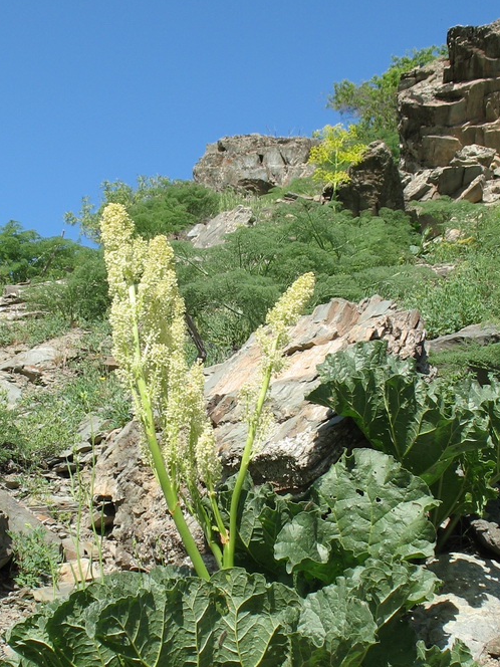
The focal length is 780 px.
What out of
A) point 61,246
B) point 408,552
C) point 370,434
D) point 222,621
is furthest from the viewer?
point 61,246

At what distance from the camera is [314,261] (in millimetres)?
10661

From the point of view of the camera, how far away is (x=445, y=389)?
13.5ft

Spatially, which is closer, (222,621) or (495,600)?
(222,621)

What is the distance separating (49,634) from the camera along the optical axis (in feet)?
8.33

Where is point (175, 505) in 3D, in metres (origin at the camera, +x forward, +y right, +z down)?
(3.17, -0.31, 0.72)

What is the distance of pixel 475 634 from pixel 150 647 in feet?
5.05

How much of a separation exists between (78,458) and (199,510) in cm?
309

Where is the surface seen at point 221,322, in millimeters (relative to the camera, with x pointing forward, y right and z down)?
(9997, -370, -120)

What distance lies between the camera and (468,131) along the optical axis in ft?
89.1

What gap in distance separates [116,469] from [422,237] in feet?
41.4

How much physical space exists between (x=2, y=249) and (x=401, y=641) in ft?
60.5

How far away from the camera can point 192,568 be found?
3667mm

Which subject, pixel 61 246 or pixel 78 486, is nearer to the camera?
pixel 78 486

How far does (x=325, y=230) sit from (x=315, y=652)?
32.8 feet

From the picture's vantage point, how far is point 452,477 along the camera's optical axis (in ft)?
12.8

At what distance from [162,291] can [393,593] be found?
5.05 ft

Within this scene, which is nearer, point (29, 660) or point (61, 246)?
point (29, 660)

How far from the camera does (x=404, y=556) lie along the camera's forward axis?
10.3 ft

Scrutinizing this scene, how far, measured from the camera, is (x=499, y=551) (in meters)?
3.88

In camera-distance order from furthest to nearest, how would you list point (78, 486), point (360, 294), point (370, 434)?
1. point (360, 294)
2. point (78, 486)
3. point (370, 434)

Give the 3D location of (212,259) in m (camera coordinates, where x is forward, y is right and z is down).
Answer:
(11.53, -0.56, -1.05)

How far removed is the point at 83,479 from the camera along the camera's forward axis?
5.57 meters
